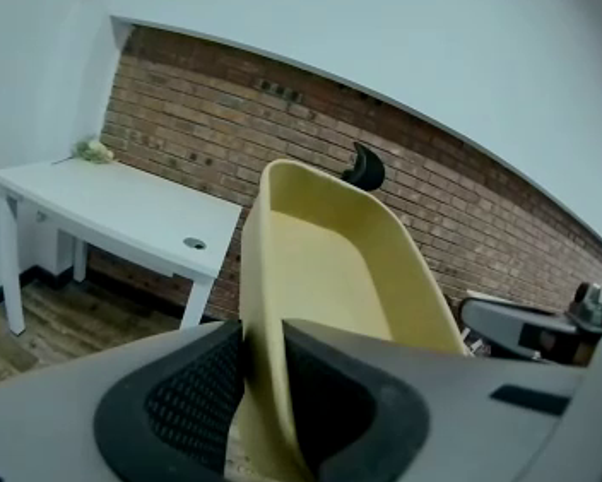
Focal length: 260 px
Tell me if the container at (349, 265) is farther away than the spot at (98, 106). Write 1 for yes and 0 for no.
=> 0
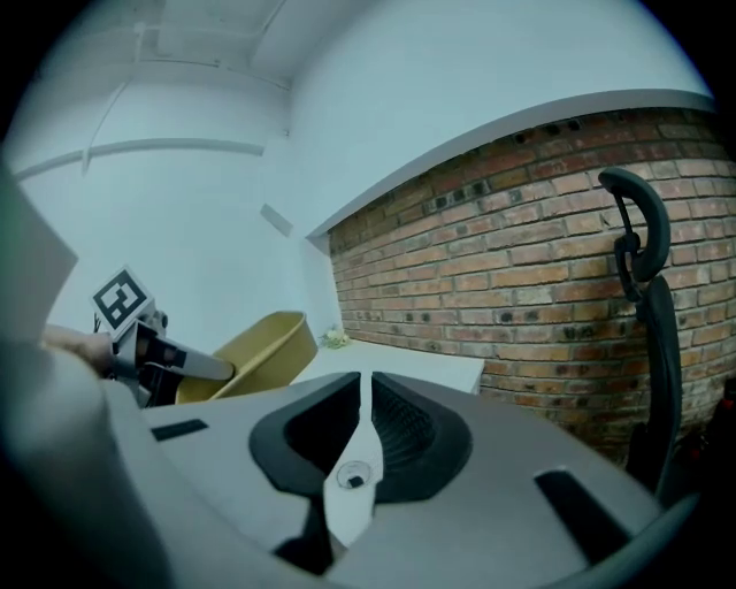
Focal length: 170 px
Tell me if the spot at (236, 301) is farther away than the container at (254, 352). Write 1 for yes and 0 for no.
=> 1
